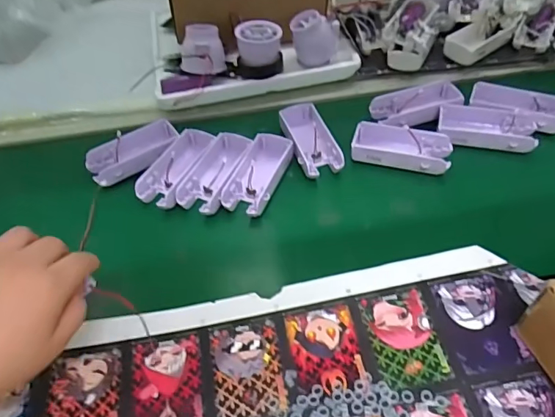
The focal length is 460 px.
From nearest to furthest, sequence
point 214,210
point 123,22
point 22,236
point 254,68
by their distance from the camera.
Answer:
point 22,236, point 214,210, point 254,68, point 123,22

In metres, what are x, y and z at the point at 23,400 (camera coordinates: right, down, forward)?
(-0.206, 0.156, 0.376)

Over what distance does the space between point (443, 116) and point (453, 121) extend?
0.045 ft

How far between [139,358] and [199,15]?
45.0cm

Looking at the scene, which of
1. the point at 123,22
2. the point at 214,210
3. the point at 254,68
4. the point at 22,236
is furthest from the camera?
the point at 123,22

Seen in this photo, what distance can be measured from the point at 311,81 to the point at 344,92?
49mm

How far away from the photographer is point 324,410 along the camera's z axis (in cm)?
35.7

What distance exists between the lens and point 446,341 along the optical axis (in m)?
0.387

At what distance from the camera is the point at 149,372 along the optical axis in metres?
0.387

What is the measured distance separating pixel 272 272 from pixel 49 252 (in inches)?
9.47

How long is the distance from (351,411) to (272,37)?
0.442 metres

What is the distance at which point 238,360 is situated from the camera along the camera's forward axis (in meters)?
0.390

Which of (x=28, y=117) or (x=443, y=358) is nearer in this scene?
(x=443, y=358)

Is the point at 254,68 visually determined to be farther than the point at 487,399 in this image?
Yes

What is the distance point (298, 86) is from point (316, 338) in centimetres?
35.3

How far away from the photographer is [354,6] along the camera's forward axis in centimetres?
66.5

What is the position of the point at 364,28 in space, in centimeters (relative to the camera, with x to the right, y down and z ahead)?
(12.5, -25.7, 66.5)

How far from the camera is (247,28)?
589 millimetres

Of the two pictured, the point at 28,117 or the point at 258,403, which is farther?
the point at 28,117

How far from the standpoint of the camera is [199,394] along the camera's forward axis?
374mm

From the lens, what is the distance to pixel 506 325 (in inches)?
15.35

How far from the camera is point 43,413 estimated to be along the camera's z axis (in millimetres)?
368

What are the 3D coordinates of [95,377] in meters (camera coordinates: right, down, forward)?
(-0.151, 0.141, 0.385)
